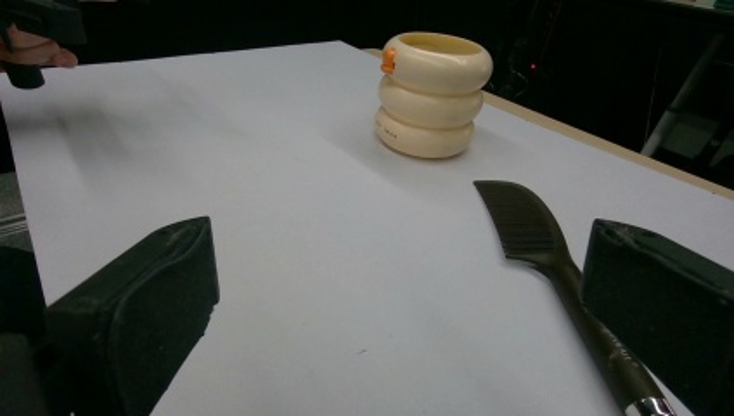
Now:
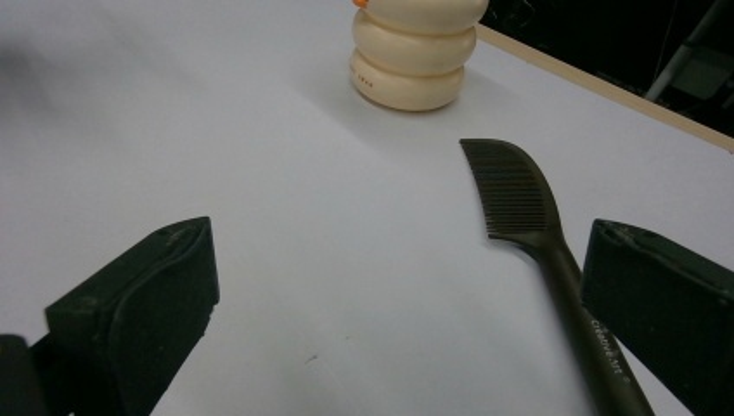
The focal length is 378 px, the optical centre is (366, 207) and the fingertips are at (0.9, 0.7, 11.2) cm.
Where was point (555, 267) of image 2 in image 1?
[564, 279]
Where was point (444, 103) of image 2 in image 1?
[457, 151]
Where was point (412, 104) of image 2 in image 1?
[430, 153]
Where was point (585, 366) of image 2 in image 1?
[602, 366]
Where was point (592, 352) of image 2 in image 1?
[605, 350]
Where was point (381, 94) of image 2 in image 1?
[403, 144]
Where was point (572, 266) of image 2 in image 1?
[578, 275]
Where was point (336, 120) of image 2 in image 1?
[365, 165]
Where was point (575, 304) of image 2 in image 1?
[584, 310]
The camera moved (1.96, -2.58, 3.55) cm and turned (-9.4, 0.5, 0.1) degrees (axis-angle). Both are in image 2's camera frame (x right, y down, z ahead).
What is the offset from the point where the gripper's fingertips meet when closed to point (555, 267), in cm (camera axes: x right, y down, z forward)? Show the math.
Same point in image 1: (564, 279)
Lens distortion: small
Without the rotation = (564, 279) rotated by (9.4, -0.5, -0.1) degrees = (557, 216)
Shift in y = 216 - 267 = -51 px
Pixels from centre = 216 - 207 = 9 px
Depth = (focal length * move down - pixels from centre * move ahead) / shift = (378 * (-2.58) - 9 * 3.55) / (-51) = (-975.24 - 31.95) / (-51) = -1007.19 / (-51) = 19.7 cm
Right of the camera = (x - centre x) * depth / focal length = (555 - 366) * 19.7 / 378 = 9.8 cm
Down from the camera = (y - centre y) * depth / focal length = (267 - 207) * 19.7 / 378 = 3.1 cm
Offset = (right, down, depth) - fingertips = (9.8, 3.1, 19.7) - (0.9, 0.7, 11.2) = (8.9, 2.4, 8.5) cm
Would closing now pinch that exact spot? no
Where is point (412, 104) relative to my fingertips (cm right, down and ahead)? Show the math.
Same point in image 1: (430, 153)
Lens distortion: small
Without the rotation = (430, 153) rotated by (9.4, -0.5, -0.1) degrees = (429, 88)
Shift in x = 429 - 412 = 17 px
Pixels from centre = 429 - 366 = 63 px
Depth = (focal length * move right - pixels from centre * move ahead) / shift = (378 * 1.96 - 63 * 3.55) / 17 = (740.88 - 223.65) / 17 = 517.23 / 17 = 30.4 cm
Right of the camera = (x - centre x) * depth / focal length = (412 - 366) * 30.4 / 378 = 3.7 cm
Down from the camera = (y - centre y) * depth / focal length = (104 - 207) * 30.4 / 378 = -8.3 cm
Offset = (right, down, depth) - fingertips = (3.7, -8.3, 30.4) - (0.9, 0.7, 11.2) = (2.8, -9.0, 19.2) cm
Would closing now pinch that exact spot? no
